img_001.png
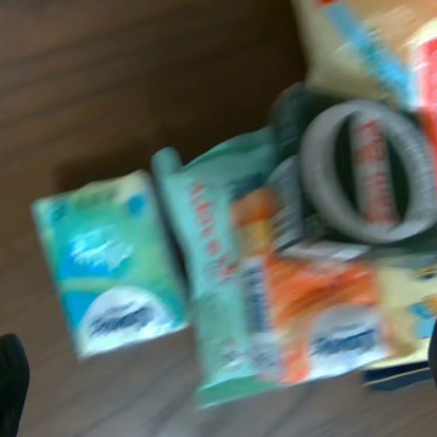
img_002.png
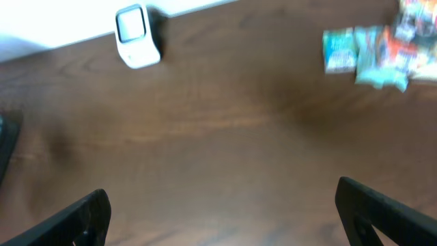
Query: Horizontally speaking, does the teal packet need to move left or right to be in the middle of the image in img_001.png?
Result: right
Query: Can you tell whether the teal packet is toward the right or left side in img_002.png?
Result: right
